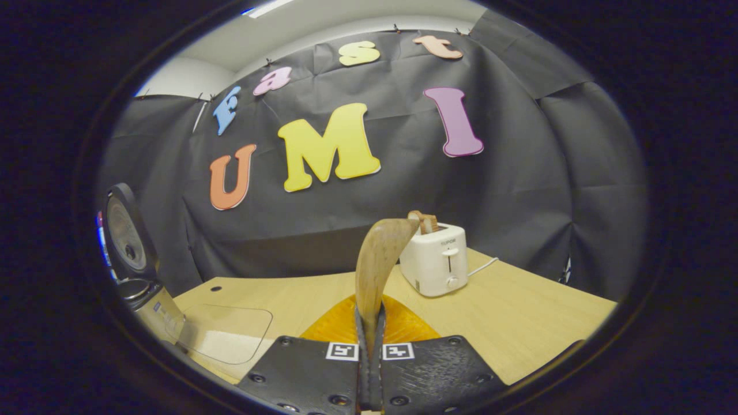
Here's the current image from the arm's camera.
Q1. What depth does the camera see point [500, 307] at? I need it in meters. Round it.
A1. Its depth is about 0.27 meters.

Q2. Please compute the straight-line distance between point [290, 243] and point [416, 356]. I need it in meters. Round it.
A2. About 0.67 meters, straight-line.

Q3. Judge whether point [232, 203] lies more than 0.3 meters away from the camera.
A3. yes

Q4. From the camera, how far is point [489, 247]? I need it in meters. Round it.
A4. Around 0.59 meters.

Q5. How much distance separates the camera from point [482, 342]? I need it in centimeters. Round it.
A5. About 19 centimeters from the camera.

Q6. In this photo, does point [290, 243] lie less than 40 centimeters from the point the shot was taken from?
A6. no

